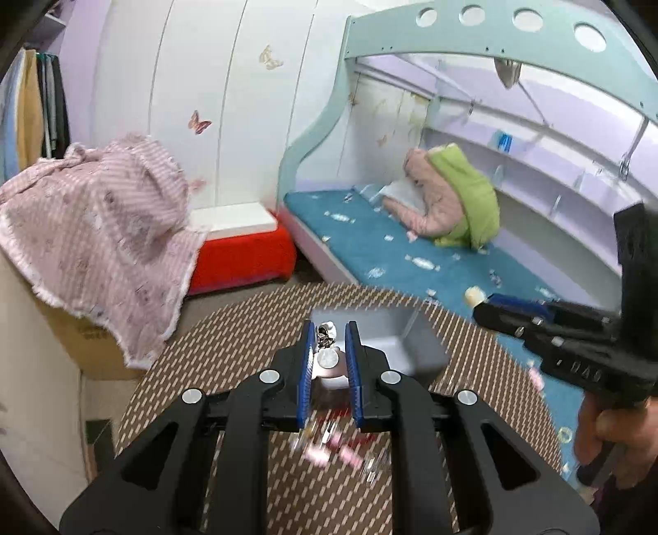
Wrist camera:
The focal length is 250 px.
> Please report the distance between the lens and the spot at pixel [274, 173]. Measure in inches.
55.4 inches.
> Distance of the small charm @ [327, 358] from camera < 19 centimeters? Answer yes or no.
Yes.
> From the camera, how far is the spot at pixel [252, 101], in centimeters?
109.0 centimeters.
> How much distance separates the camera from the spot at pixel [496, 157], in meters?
1.296 meters.
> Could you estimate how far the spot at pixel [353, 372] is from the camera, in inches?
3.1 inches.
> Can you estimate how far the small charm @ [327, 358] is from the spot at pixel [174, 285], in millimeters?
1025 millimeters.
